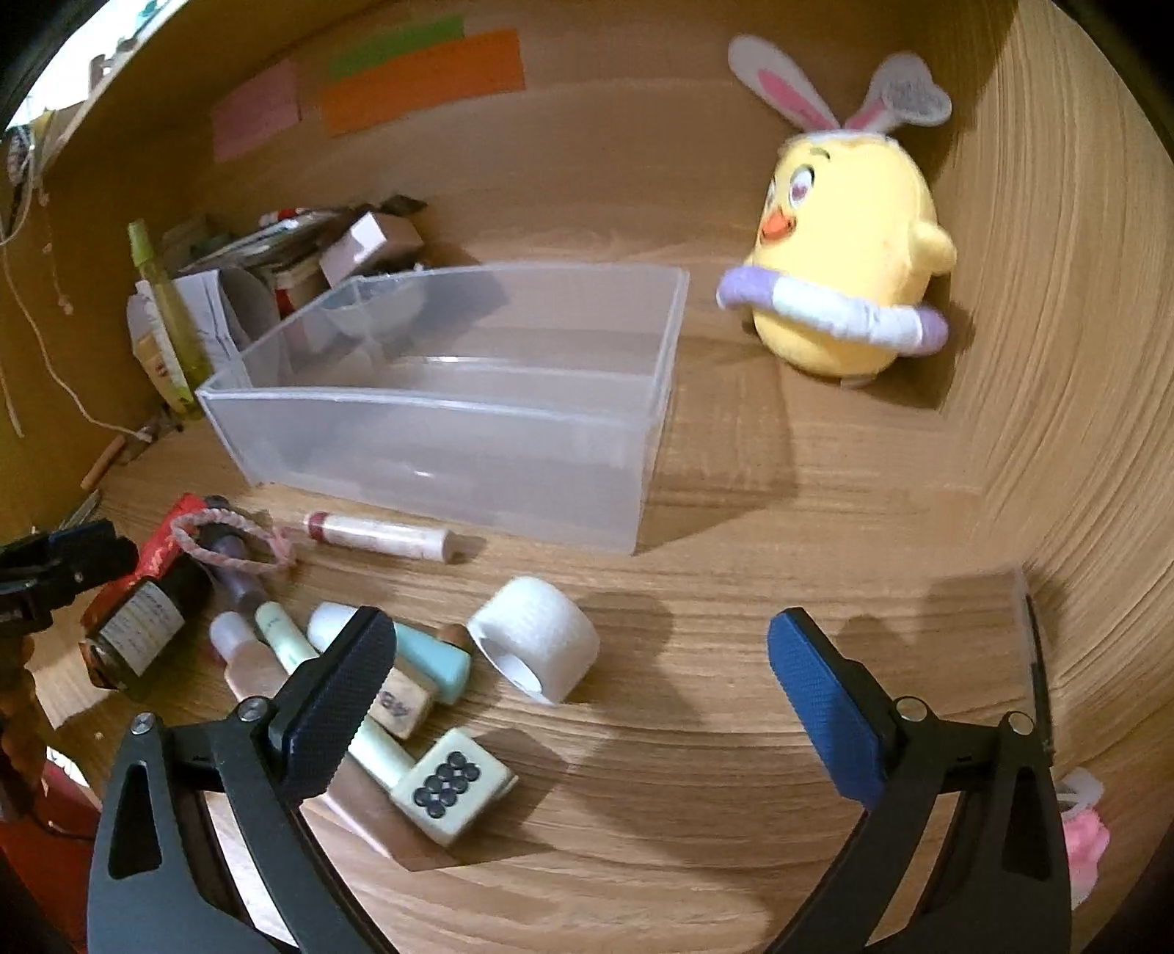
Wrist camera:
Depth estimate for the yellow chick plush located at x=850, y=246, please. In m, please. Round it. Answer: about 0.19m
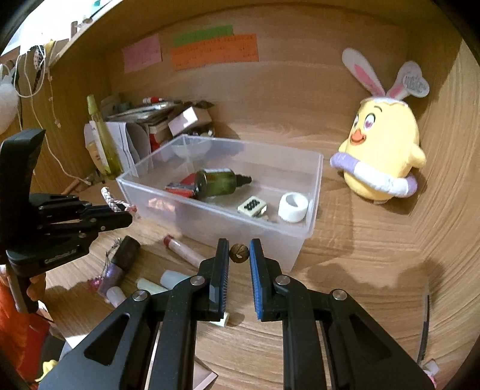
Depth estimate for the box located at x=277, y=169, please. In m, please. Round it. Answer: about 0.29m
